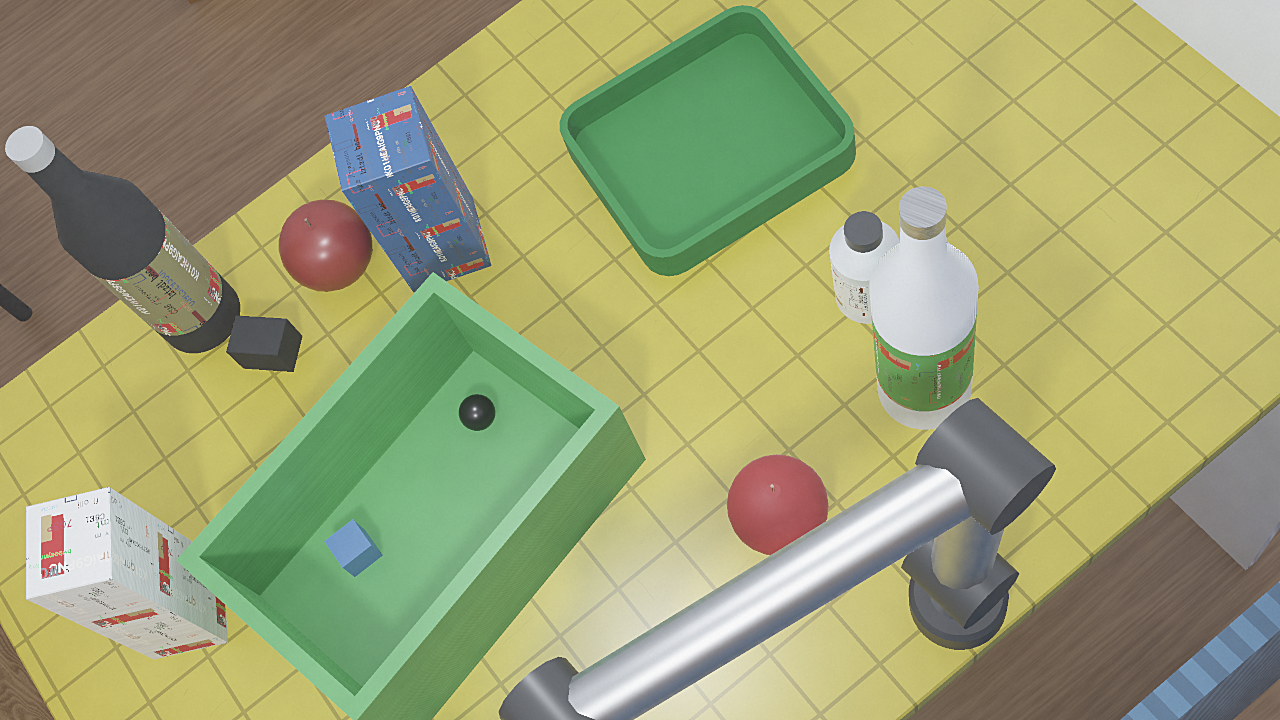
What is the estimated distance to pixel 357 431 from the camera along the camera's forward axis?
1.243 m

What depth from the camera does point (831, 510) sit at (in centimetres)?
121.2

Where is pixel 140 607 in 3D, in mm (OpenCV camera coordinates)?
(-376, 187, 1141)

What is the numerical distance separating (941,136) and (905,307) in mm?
336

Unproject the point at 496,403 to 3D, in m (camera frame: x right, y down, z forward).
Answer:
(-0.123, 0.037, 1.298)

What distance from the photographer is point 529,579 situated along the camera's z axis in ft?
3.935

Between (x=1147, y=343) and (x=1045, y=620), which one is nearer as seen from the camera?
(x=1147, y=343)

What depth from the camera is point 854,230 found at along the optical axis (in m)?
1.177

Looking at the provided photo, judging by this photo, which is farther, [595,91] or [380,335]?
[595,91]

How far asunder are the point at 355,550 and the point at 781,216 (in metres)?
0.462

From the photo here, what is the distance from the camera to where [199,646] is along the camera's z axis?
1252 mm

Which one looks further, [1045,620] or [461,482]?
[1045,620]

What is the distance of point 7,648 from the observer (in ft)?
4.858

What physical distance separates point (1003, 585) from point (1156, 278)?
1.102 ft

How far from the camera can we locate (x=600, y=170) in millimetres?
1373

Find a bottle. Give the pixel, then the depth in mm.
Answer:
(130, 247), 1211 mm

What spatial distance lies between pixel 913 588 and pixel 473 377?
1.379 feet

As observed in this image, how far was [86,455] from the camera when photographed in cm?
135.1
